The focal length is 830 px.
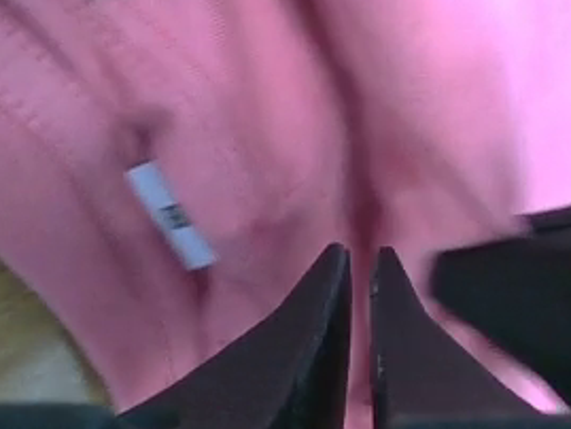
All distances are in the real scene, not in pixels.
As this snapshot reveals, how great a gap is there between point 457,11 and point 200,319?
0.075 meters

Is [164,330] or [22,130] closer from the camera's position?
[22,130]

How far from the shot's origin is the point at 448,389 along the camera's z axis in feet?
0.270

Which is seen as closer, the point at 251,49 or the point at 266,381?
the point at 266,381

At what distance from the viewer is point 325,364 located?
3.61 inches

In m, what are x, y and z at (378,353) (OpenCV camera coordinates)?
(0.011, 0.016, 0.094)

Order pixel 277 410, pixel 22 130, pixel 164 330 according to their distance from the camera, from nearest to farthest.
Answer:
pixel 277 410
pixel 22 130
pixel 164 330

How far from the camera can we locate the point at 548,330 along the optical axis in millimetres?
146

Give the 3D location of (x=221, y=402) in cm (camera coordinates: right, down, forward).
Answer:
(-0.6, 1.8, 8.1)

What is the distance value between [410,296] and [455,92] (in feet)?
0.138

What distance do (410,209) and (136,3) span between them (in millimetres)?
64

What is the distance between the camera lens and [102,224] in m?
0.146

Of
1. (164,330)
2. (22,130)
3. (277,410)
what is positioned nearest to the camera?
(277,410)

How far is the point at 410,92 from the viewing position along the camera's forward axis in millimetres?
139

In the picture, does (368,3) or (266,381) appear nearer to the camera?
(266,381)

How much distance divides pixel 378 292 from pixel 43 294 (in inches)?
2.44

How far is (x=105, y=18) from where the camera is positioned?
0.440 feet

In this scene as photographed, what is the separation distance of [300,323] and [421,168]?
5.8 centimetres

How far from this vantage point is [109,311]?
153 millimetres

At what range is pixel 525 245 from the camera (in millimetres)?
147

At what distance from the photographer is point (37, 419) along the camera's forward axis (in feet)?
0.119

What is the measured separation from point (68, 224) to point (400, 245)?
2.51 inches

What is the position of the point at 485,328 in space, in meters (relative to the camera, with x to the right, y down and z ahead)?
(0.039, 0.022, 0.160)
